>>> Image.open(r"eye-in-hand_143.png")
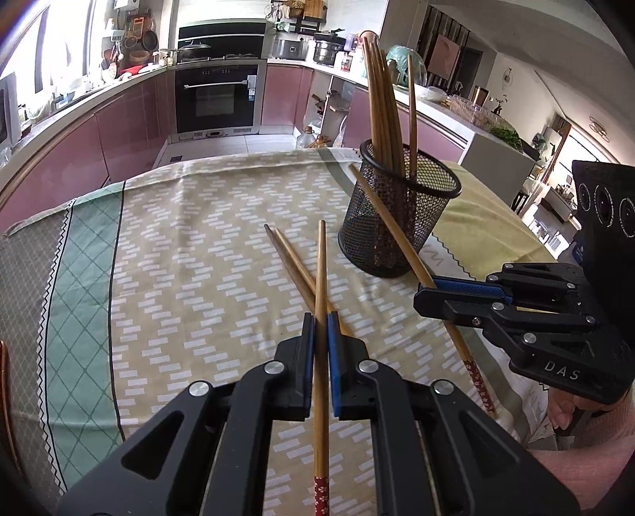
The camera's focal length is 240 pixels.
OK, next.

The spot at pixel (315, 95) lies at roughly 6 feet from the camera.
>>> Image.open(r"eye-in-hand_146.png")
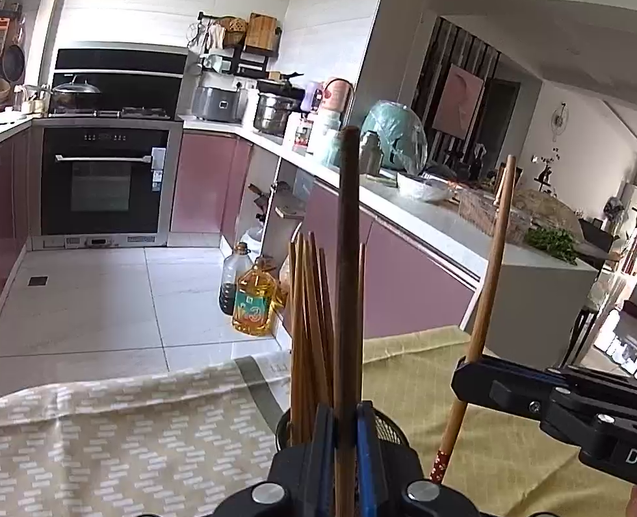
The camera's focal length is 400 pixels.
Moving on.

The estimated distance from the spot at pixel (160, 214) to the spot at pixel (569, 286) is 7 feet.
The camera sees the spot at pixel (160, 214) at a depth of 8 feet.
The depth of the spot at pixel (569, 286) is 3 feet.
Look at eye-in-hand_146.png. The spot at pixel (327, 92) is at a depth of 6 feet.
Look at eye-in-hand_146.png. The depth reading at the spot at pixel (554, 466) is 1 foot.
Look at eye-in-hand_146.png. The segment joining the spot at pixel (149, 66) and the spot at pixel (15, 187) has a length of 4 feet.
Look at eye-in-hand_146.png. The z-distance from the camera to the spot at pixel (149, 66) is 7 feet.
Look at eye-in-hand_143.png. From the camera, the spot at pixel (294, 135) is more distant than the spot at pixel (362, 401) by 7 feet.
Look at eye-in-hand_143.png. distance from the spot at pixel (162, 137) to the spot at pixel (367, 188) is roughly 7 feet
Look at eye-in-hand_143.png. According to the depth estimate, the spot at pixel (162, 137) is 5 feet from the camera.
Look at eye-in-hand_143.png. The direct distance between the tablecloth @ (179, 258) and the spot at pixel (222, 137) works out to 8 feet.
